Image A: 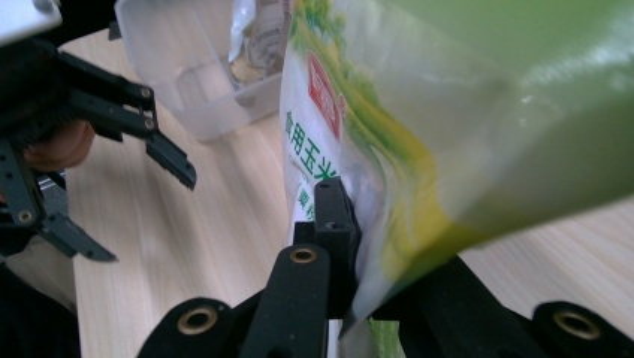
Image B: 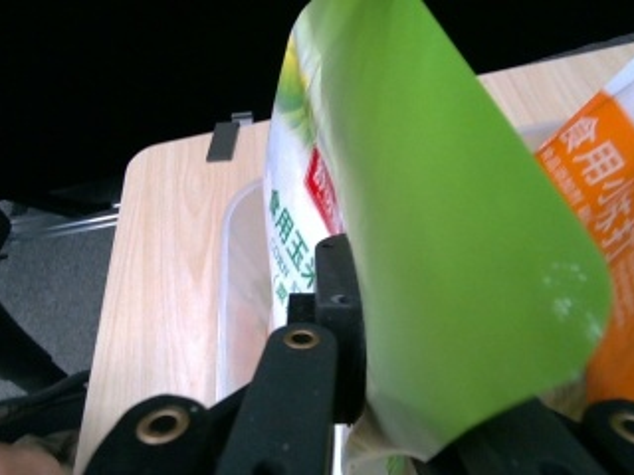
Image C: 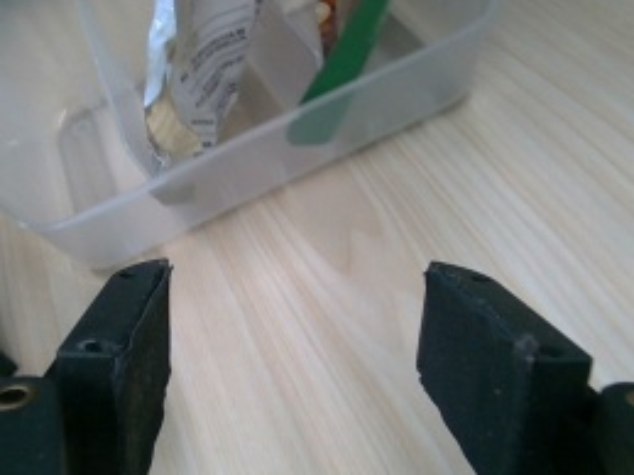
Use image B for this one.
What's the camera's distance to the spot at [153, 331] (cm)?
27.5
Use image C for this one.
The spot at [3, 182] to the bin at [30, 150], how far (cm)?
6.7
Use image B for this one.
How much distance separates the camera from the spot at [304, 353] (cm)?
7.0
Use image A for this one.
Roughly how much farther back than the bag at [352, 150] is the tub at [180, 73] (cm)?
28.3
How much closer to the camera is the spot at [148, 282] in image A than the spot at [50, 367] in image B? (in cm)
22.7
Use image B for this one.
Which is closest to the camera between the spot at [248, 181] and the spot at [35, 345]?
spot at [248, 181]
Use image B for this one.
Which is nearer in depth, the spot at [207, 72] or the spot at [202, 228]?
spot at [202, 228]
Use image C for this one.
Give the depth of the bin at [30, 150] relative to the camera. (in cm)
27.7
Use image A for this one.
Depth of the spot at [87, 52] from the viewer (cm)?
42.9
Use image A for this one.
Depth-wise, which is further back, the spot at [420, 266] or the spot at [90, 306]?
spot at [90, 306]
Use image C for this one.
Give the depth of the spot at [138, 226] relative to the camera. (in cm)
22.7
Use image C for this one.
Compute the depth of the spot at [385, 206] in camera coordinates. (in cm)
25.0
